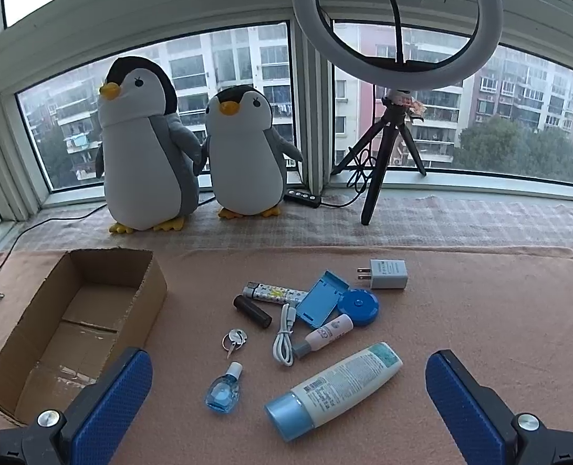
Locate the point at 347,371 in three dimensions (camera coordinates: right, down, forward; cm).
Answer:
(5.8, 13.2, 28.5)

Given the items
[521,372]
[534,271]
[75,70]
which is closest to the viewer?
[521,372]

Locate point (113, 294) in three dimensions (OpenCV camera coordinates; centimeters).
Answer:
(-24.8, 8.5, 41.3)

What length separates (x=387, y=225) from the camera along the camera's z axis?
512 millimetres

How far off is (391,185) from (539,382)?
0.436 meters

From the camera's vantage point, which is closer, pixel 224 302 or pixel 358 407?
pixel 358 407

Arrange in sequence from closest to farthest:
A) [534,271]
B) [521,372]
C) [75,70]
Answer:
[521,372] < [534,271] < [75,70]

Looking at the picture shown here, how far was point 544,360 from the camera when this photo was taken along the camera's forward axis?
27.8 centimetres

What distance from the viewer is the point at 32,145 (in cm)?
59.6

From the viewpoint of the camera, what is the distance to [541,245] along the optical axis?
1.439 feet

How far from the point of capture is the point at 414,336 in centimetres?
33.8

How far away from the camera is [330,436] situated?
0.256 m

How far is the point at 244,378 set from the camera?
1.026ft

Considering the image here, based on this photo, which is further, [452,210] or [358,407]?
[452,210]

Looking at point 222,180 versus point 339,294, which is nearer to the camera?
point 339,294

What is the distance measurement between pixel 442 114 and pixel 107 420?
0.650m

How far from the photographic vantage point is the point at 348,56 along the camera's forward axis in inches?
15.29

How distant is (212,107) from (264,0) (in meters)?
0.186

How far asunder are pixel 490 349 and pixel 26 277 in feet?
2.443

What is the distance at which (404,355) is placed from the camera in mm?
320

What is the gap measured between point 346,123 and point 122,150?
393 mm

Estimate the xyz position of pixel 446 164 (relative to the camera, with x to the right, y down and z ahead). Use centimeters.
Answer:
(32.9, -14.6, 60.3)

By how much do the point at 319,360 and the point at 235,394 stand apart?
9.6cm
